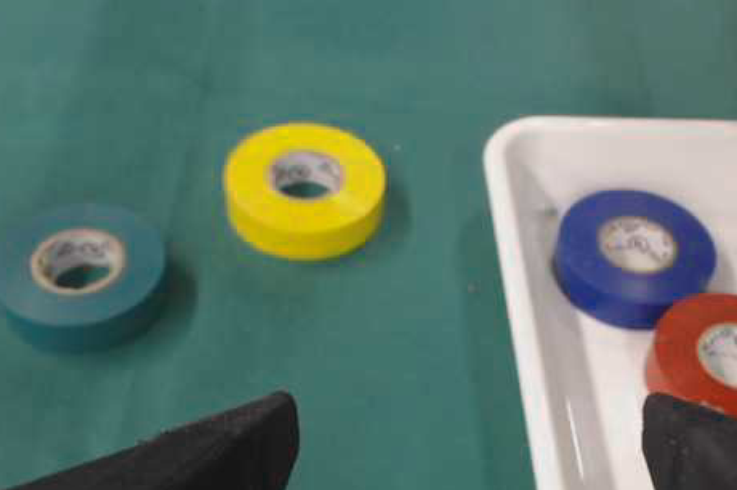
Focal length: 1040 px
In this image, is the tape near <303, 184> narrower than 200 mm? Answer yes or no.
yes
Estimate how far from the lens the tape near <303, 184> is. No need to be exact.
It's about 49 cm away.
